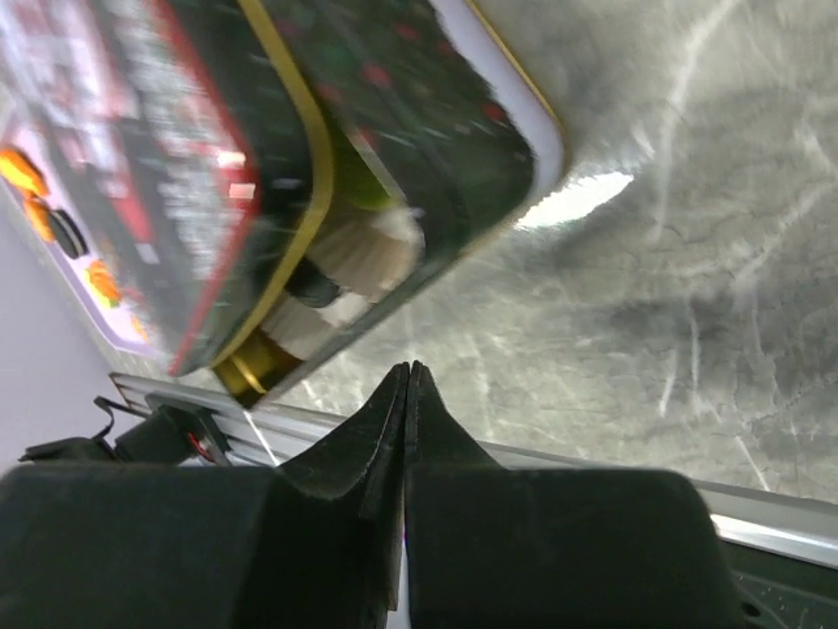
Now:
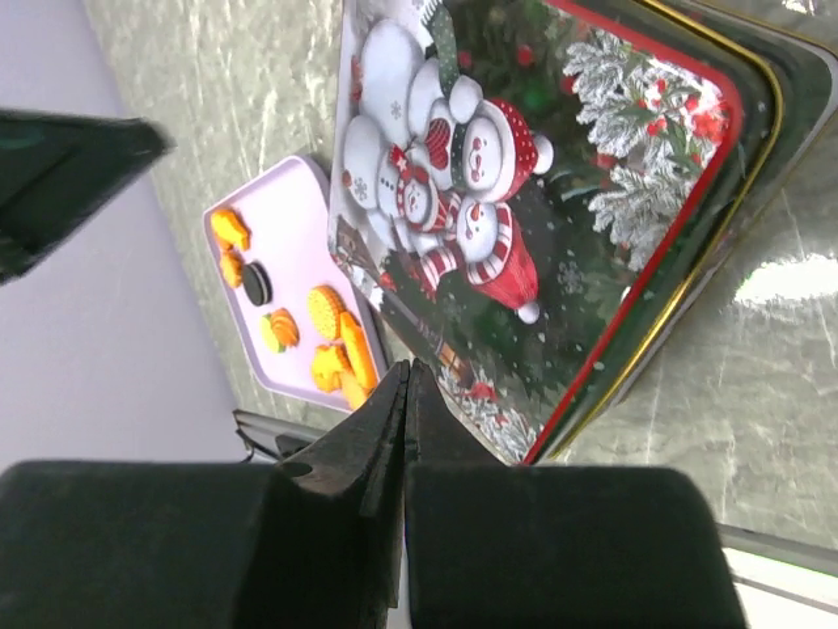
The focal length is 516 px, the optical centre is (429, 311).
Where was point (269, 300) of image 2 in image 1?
[85, 252]
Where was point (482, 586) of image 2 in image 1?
on the gripper
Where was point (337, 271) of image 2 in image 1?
hidden
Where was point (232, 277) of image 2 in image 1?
[43, 229]
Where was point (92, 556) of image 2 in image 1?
on the gripper
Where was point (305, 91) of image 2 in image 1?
out of view
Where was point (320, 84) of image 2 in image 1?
out of view
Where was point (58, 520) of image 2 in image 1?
on the gripper
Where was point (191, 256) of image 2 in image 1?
[12, 210]
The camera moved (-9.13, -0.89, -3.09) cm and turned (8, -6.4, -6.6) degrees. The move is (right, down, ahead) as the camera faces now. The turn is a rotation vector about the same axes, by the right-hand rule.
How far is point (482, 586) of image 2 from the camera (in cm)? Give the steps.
In image 1: it moves with the camera, so can't triangulate
Estimated depth: about 2.9 cm
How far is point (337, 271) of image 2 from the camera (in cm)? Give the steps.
In image 1: hidden, so can't triangulate
Estimated depth: about 41.5 cm
